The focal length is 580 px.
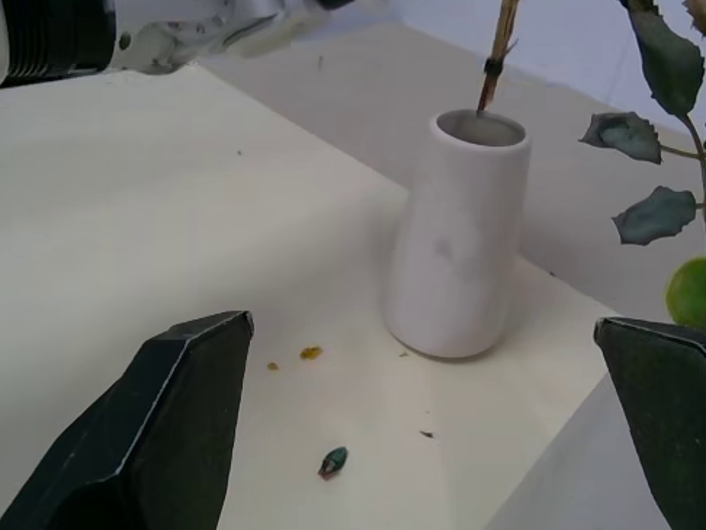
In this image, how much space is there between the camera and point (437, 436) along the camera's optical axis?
31.5cm

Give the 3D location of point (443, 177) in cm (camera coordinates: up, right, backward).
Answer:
(4.5, 4.8, -29.8)

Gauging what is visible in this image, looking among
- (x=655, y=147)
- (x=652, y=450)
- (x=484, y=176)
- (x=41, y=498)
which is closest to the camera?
(x=41, y=498)

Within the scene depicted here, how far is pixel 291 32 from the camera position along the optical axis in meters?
0.289

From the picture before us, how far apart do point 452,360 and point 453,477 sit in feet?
0.275

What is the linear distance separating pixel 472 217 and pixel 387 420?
0.122 metres

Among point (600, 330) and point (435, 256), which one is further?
point (435, 256)

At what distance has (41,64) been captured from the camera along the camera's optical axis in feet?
0.706

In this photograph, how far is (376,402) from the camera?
1.084 feet

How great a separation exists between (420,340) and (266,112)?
39.1 cm

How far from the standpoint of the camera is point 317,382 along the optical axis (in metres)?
0.339

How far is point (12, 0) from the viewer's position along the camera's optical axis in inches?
7.71

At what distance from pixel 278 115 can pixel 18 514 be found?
622mm

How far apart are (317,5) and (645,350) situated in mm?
241

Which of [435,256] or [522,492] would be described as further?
[435,256]

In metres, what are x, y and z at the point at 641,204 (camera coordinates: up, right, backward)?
(0.019, 0.090, -0.174)

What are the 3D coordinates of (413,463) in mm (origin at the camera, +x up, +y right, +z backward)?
(-104, 32, -299)

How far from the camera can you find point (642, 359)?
8.7 cm

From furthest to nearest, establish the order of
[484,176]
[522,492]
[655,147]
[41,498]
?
[484,176] > [522,492] > [655,147] > [41,498]

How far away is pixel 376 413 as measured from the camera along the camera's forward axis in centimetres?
32.4

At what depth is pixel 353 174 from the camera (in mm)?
549

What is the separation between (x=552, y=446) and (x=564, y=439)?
0.011m
